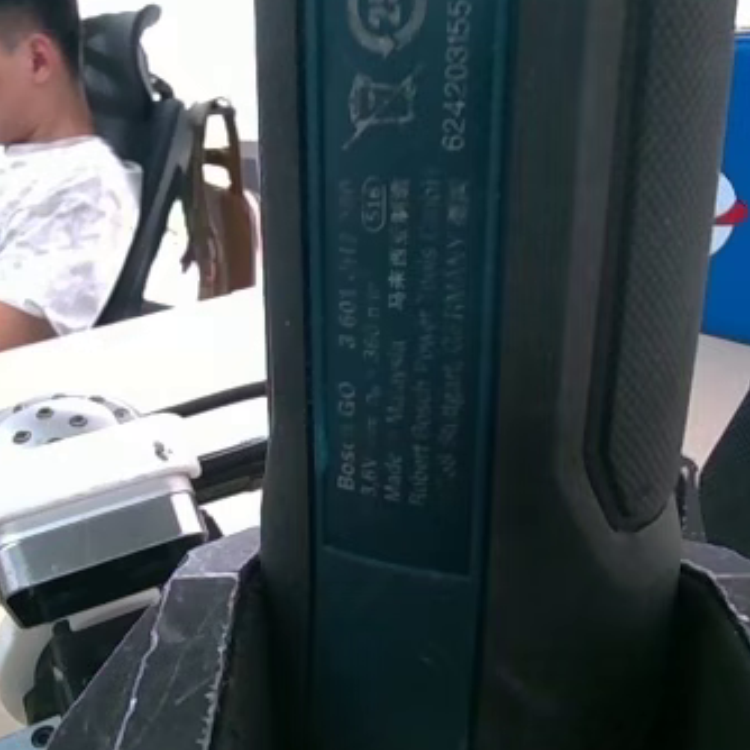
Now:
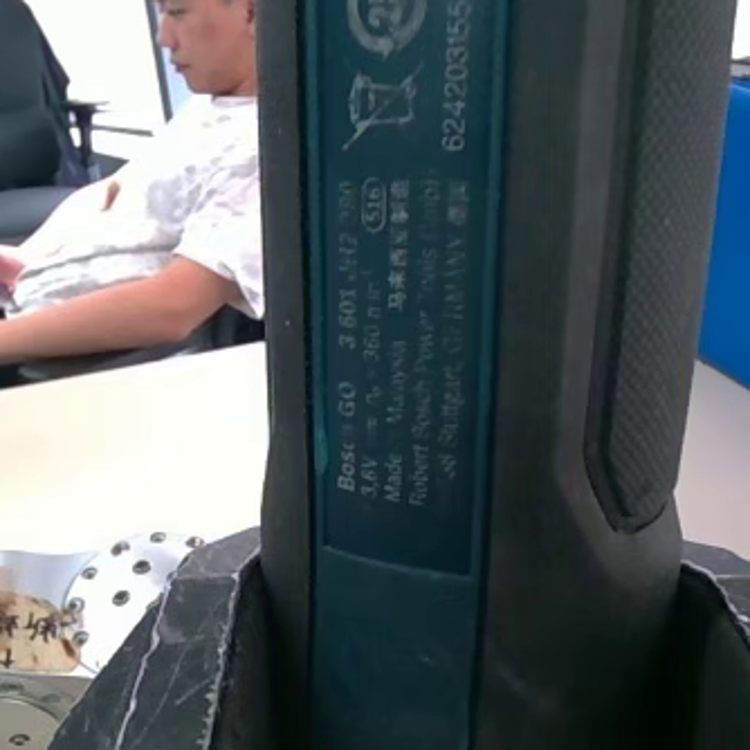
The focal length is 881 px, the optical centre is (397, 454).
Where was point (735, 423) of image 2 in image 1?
hidden
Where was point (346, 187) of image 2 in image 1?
on the gripper
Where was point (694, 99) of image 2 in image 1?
on the gripper
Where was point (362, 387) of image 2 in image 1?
on the gripper
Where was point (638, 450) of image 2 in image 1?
on the gripper
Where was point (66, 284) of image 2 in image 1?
out of view
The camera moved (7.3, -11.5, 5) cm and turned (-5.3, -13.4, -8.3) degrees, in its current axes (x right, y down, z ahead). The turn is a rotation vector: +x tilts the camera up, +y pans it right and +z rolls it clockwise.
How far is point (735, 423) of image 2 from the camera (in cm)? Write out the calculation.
In image 1: hidden, so can't triangulate
Depth ≈ 56.3 cm
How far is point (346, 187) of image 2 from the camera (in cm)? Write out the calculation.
In image 1: it moves with the camera, so can't triangulate
Depth ≈ 6.0 cm
